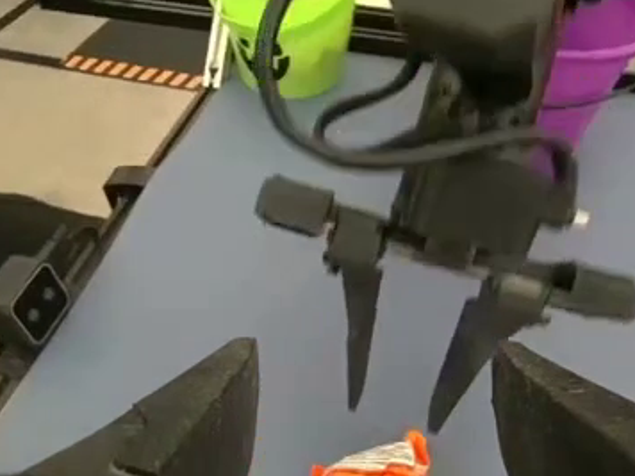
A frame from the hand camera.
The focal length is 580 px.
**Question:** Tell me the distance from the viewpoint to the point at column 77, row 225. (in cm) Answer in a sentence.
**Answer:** Seen from the camera, the point at column 77, row 225 lies at a depth of 43.5 centimeters.

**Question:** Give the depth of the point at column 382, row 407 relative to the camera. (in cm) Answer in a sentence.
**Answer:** The distance from the camera to the point at column 382, row 407 is 35.8 centimeters.

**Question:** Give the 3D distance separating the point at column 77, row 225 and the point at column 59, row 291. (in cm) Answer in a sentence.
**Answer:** From the point at column 77, row 225 to the point at column 59, row 291 it is 6.3 centimeters.

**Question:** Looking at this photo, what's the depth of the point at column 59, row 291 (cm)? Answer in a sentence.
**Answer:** The estimated depth of the point at column 59, row 291 from the camera is 39.3 centimeters.

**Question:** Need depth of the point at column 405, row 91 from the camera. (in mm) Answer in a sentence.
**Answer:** Along the camera's viewing axis, the point at column 405, row 91 is 597 millimeters out.

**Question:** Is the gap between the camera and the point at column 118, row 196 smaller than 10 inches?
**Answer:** No

